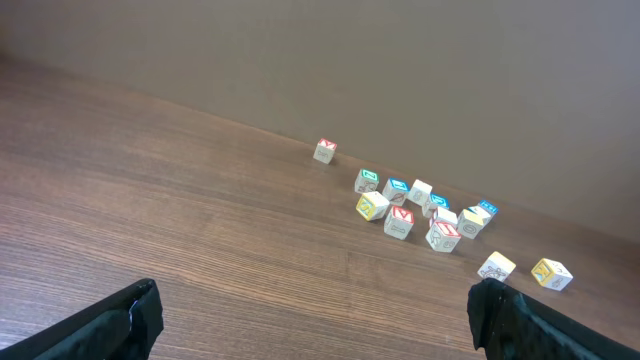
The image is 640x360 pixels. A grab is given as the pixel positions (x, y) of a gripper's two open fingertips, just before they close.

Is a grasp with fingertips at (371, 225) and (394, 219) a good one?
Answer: No

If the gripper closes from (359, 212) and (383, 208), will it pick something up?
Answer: Yes

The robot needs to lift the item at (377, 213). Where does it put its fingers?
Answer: [[356, 214], [388, 210]]

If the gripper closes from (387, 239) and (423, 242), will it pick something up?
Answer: No

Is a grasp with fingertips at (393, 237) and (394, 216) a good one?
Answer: Yes

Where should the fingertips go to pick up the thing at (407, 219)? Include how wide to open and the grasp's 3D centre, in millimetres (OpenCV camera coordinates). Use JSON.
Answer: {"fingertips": [[379, 227], [413, 229]], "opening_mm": 57, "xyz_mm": [104, 66, 450]}

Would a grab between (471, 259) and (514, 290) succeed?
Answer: Yes

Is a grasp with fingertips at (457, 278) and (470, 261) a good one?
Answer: No

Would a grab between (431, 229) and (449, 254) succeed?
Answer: Yes

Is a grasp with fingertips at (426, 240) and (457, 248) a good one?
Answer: Yes

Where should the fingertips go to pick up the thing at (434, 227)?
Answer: [[421, 229], [459, 253]]

